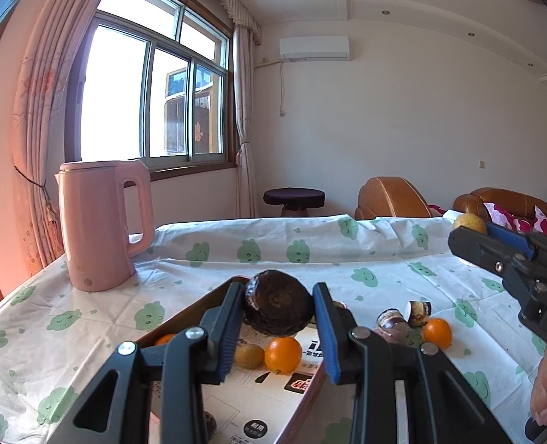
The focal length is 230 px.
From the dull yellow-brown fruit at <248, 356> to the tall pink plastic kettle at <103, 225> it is 0.3 meters.
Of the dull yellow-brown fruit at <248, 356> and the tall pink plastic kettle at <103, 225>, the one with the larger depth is the tall pink plastic kettle.
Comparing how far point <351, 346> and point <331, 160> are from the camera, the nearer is point <351, 346>.
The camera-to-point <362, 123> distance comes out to 2.2 meters.
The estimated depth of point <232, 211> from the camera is 2.4 meters.
